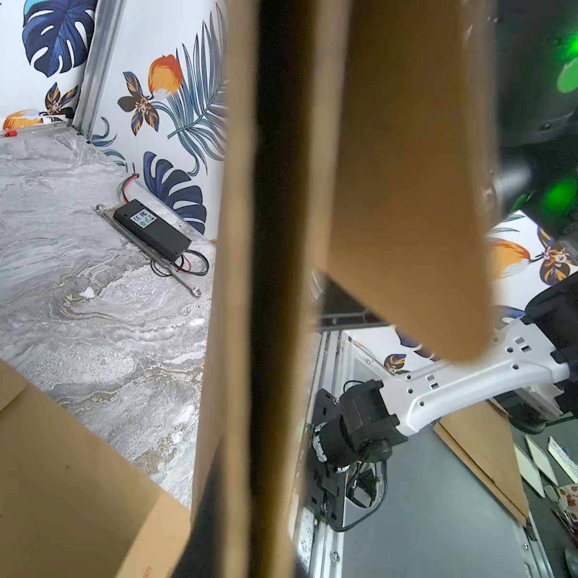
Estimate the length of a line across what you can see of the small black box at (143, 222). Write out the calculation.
Actual span ≈ 14.0 cm
Endpoints: (121, 206), (182, 252)
Span in the image = sqrt((182 - 121)^2 + (252 - 206)^2) = 76 px
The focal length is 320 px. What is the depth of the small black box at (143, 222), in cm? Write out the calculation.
Distance from the camera = focal length * actual span / span in the image = 320 * 14.0 / 76 = 58.9 cm
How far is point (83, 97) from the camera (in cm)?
74.0
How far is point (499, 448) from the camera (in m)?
0.811
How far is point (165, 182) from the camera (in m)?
0.791
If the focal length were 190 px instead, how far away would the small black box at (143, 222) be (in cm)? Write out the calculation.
Distance from the camera = focal length * actual span / span in the image = 190 * 14.0 / 76 = 35.0 cm
